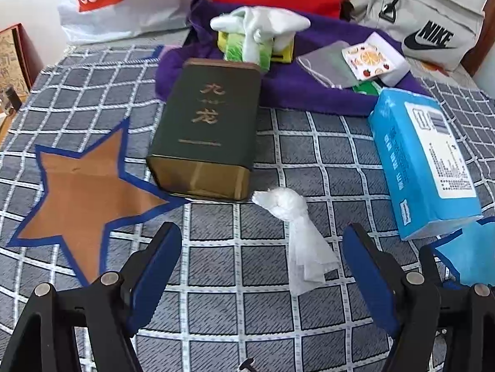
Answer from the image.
[INFO] the dark green tin @ (207, 128) width: 7.7 centimetres.
[INFO] the blue tissue pack @ (425, 156) distance to camera: 20.7 centimetres.
[INFO] more distant of the purple cloth @ (308, 86) / the brown star mat @ (86, 190): The purple cloth.
[INFO] camera-nearest of the blue star mat @ (471, 252) and the grey Nike bag @ (416, 14): The blue star mat.
